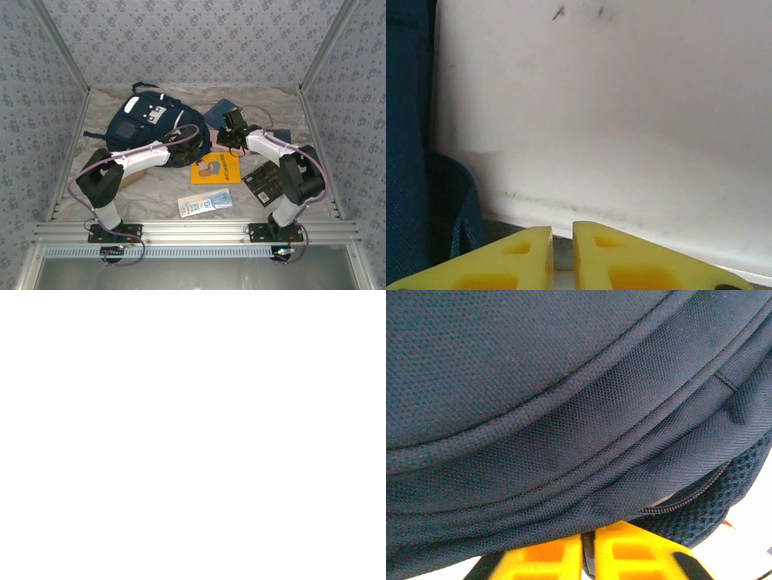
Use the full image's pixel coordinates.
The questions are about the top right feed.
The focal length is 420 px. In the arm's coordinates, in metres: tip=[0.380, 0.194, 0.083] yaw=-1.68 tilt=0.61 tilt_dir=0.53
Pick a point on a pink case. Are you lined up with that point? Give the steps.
Pink case: pixel (672, 118)
Where the gripper would land if it went straight down: (606, 205)
Gap right in the image ≈ 0.020 m
Gap up in the image ≈ 0.026 m
Image right, in the arm's axes = (cos(yaw), sin(yaw)) = (cos(-1.68), sin(-1.68)) = (-0.109, -0.994)
Image up, in the arm's axes = (-sin(yaw), cos(yaw)) = (0.994, -0.109)
Move = gap right × image right + gap up × image up = 0.020 × (-0.109, -0.994) + 0.026 × (0.994, -0.109) = (0.024, -0.023) m
New position = tip + move = (0.380, 0.194) + (0.024, -0.023) = (0.404, 0.171) m
Distance to move = √(0.024² + (-0.023)²) = 0.033 m
Lined up (within 0.02 m)? 0.033 ≥ 0.02, so no
